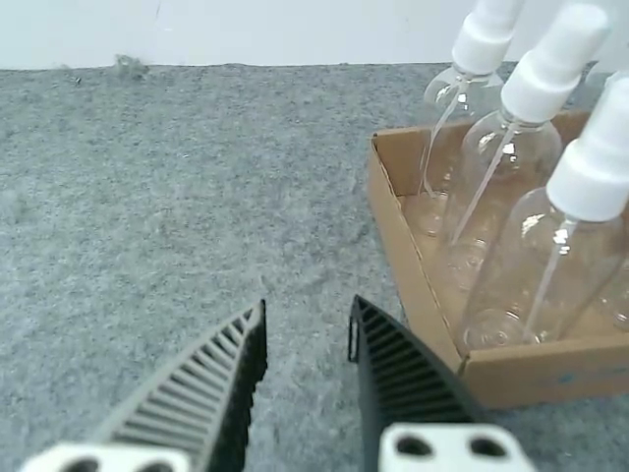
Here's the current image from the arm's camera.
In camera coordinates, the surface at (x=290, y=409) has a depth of 22.8 cm.
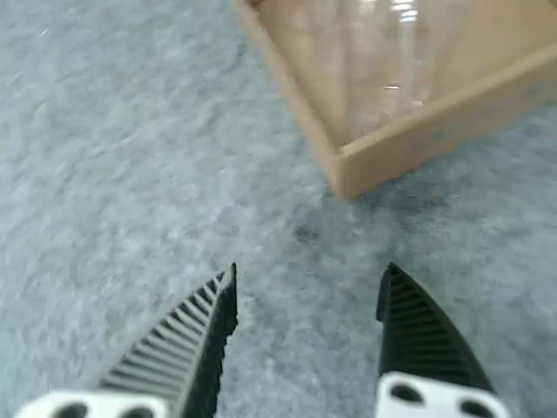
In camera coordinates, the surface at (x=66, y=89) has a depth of 22.9 cm.
